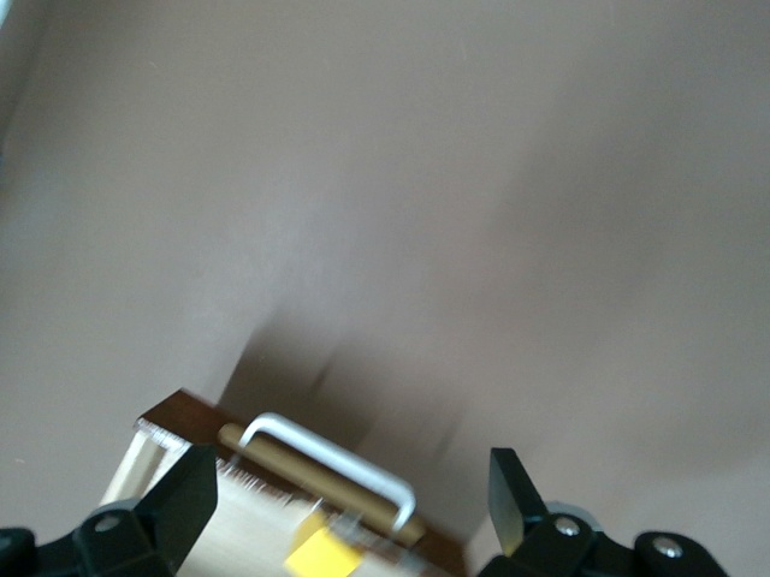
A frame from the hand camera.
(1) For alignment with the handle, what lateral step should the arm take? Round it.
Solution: Left: 4 cm
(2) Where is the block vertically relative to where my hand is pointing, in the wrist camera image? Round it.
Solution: Down: 21 cm
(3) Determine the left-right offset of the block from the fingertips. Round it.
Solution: Left: 5 cm
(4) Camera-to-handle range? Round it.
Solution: Approximately 41 cm
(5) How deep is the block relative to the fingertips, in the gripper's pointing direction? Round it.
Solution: Approximately 23 cm
